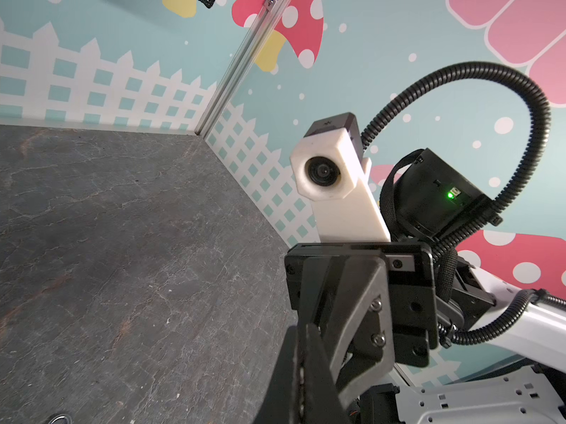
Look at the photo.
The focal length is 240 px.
The spot at pixel (322, 215) appears at a camera distance of 6.3 inches.
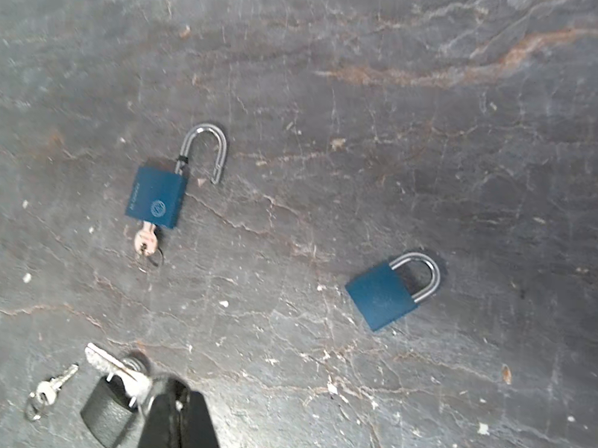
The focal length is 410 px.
The spot at pixel (276, 376) appears at a camera distance of 9.4 inches.
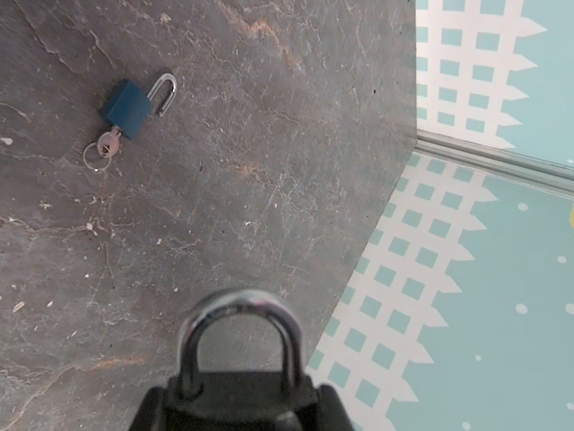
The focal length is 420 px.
The spot at pixel (343, 238) appears at a camera distance of 25.8 inches.
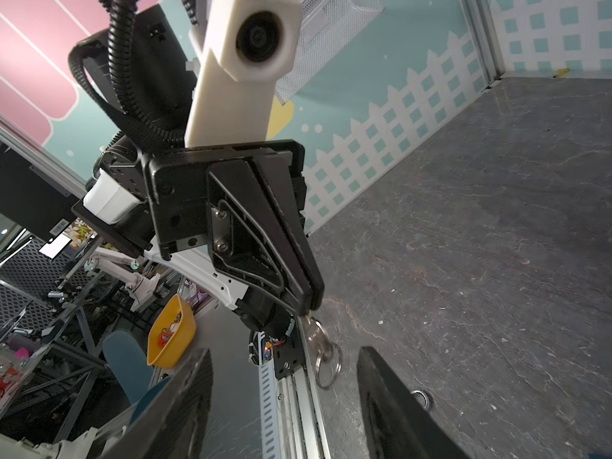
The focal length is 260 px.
The spot at pixel (453, 372) appears at a camera distance of 14.3 inches.
